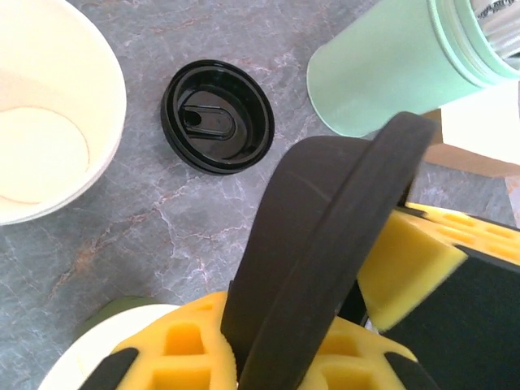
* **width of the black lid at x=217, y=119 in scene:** 9 centimeters.
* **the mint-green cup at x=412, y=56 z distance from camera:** 23 centimeters.
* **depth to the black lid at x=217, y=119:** 26 centimeters.
